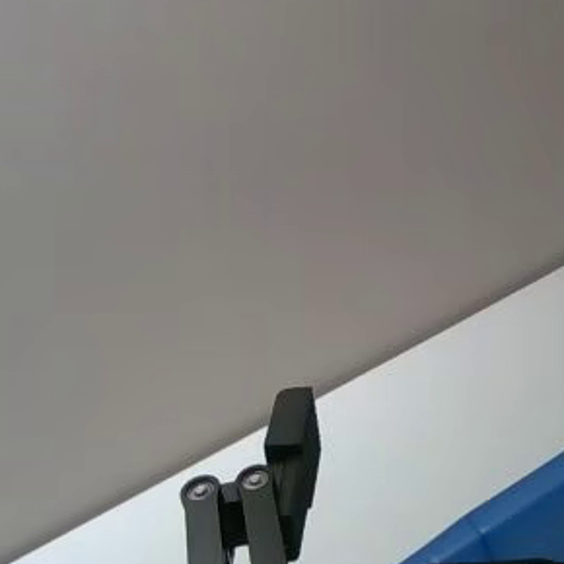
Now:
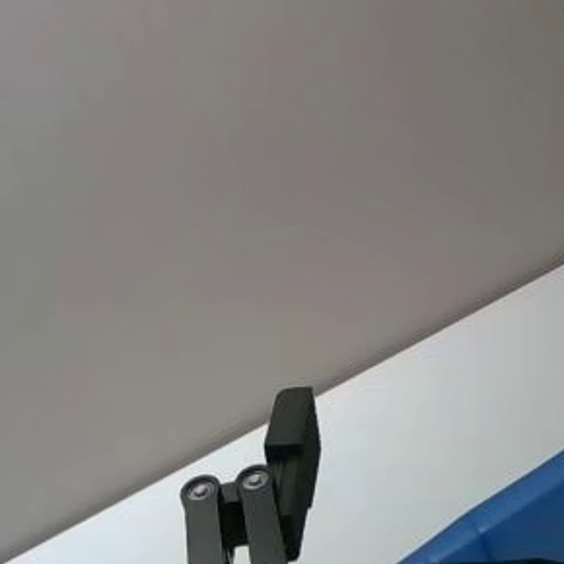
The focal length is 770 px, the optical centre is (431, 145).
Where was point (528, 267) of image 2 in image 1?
[528, 268]
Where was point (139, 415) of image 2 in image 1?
[140, 416]
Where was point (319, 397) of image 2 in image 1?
[320, 398]
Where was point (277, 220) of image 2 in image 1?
[278, 222]
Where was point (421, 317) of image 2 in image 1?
[421, 319]
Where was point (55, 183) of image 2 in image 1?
[56, 185]
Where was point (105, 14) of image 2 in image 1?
[107, 16]
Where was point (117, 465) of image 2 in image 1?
[119, 467]
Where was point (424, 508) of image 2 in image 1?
[425, 509]
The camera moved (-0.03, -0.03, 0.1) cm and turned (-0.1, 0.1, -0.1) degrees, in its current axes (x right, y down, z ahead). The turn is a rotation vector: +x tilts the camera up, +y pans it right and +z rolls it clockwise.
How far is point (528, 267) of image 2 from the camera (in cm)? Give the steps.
Match in image 1: (528, 268)
Lens distortion: small
Corrected for the turn = (528, 268) rotated by (0.1, -0.1, 0.1) degrees = (526, 267)
Shift in x = 526 - 528 = -2 px, too small to triangulate
Estimated depth ≈ 61.3 cm
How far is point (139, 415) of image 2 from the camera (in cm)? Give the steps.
Match in image 1: (140, 416)
Lens distortion: small
Corrected for the turn = (140, 416) rotated by (0.1, -0.1, 0.1) degrees = (138, 414)
Shift in x = 138 - 139 = -1 px, too small to triangulate
Estimated depth ≈ 48.6 cm
